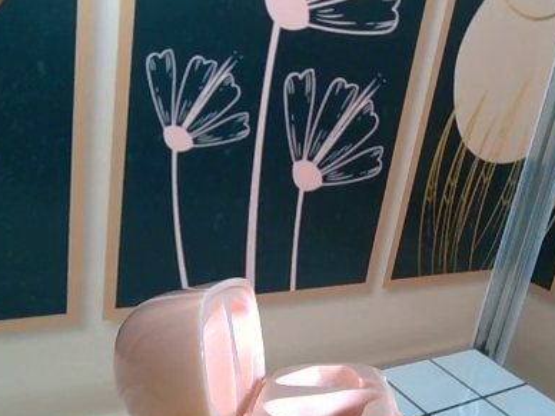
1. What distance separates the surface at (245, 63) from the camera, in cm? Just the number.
53.3
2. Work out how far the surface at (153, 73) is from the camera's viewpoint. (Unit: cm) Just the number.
49.6
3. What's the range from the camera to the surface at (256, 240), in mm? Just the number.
598
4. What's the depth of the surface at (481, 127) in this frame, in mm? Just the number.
721
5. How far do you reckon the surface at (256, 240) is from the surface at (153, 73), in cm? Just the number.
19.8
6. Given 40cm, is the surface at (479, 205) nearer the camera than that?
no
